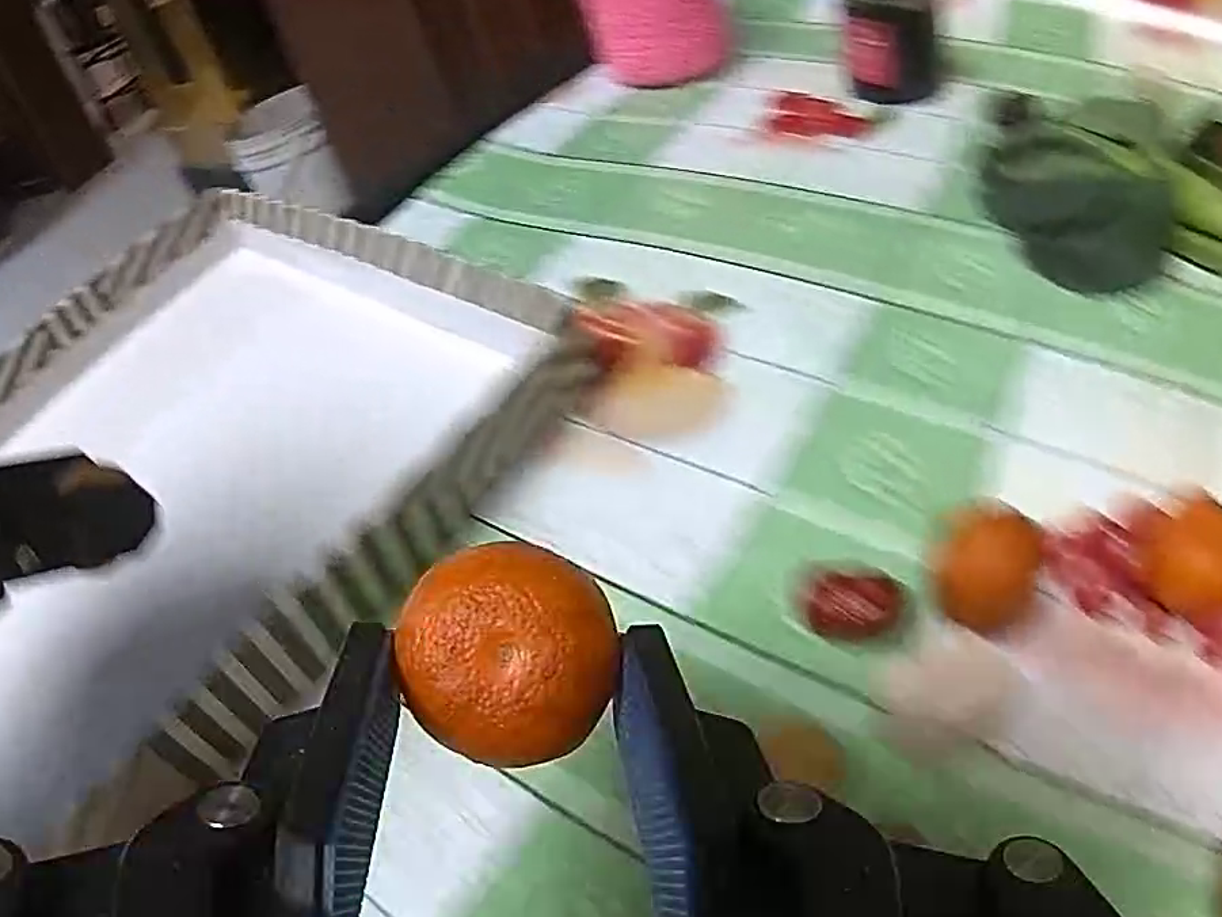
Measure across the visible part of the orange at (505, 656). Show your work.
Physical size ≈ 3.3 cm
Edge pixels: (505, 543), (505, 765)
Apparent size = 765 - 543 = 222 px
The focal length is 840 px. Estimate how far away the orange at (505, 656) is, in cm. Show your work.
Distance = focal length * physical size / apparent size = 840 * 3.3 / 222 = 12.5 cm
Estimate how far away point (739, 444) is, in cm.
24.9
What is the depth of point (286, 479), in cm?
28.6
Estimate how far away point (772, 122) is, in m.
0.385
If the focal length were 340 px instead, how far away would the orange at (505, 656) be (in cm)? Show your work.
Distance = focal length * physical size / apparent size = 340 * 3.3 / 222 = 5.1 cm
